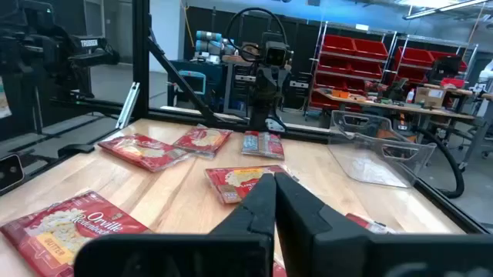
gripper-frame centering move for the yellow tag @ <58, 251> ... 208 mm to the left / 144 mm down
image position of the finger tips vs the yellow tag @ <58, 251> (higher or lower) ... higher
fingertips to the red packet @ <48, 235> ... 234 mm to the left / 142 mm down / 125 mm forward
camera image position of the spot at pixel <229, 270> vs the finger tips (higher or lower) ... lower
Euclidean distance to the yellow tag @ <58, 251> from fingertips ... 273 mm
